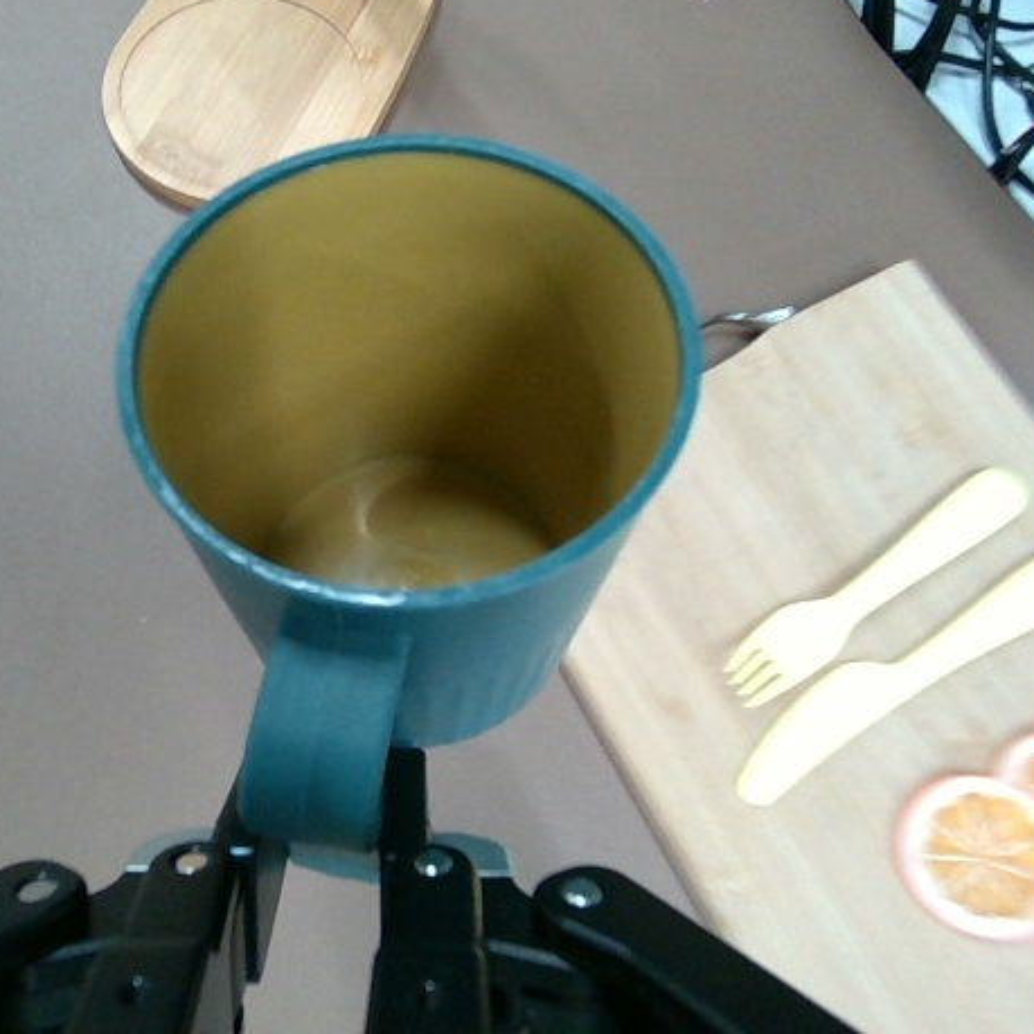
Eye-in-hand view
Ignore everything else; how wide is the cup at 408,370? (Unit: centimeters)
7.2 centimeters
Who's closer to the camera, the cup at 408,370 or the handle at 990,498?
The cup
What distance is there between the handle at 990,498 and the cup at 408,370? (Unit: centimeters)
31.1 centimeters
